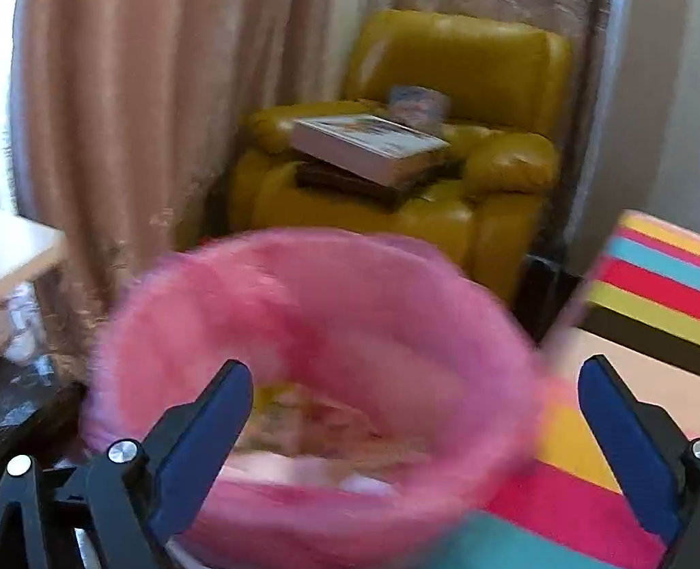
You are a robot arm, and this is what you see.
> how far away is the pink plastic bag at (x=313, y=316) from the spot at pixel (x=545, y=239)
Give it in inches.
The estimated distance from the pink plastic bag at (x=313, y=316) to the spot at pixel (x=545, y=239) is 65.4 in.
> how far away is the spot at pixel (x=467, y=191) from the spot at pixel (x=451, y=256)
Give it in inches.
The estimated distance from the spot at pixel (x=467, y=191) to the spot at pixel (x=451, y=256) is 6.8 in.
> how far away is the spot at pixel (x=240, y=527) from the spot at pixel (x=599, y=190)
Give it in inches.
The estimated distance from the spot at pixel (x=240, y=527) to the spot at pixel (x=599, y=190) is 66.0 in.
